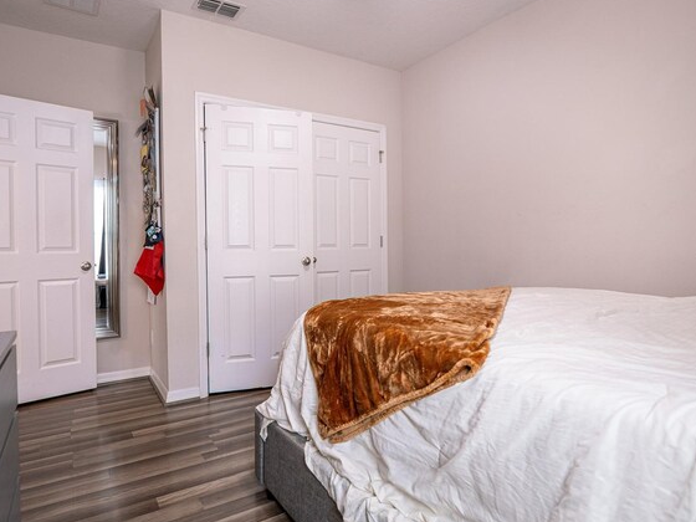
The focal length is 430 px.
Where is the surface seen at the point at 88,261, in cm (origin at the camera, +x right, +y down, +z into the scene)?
(-194, 0, 324)

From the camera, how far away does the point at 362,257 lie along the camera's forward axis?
389cm

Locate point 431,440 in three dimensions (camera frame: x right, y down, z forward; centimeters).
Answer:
(21, 45, 110)

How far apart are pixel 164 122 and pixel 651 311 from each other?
2.99 metres

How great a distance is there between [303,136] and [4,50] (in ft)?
7.21

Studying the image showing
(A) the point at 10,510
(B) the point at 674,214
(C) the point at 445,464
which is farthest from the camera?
(B) the point at 674,214

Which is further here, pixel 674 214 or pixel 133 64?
pixel 133 64

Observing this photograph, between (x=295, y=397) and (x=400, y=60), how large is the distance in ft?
10.5

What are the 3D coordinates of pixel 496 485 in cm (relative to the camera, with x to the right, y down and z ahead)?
(31, 47, 92)

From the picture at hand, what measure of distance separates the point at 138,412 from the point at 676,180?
3.43m

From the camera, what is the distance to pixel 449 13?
3.02 meters

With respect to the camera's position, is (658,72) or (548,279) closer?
(658,72)

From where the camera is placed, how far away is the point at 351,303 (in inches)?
71.1

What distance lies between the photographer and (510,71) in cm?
305

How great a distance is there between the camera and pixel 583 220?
8.76 ft

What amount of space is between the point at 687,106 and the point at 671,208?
514 mm

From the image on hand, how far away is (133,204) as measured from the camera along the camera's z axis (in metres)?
3.54

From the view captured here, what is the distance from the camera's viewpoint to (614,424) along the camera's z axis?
2.51 ft

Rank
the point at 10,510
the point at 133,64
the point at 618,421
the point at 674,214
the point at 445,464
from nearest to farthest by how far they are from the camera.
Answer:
the point at 618,421 < the point at 445,464 < the point at 10,510 < the point at 674,214 < the point at 133,64

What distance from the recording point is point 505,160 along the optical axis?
3.12 m

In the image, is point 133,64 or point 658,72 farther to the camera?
point 133,64

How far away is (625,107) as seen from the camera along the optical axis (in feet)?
7.97

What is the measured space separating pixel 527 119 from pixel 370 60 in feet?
5.08
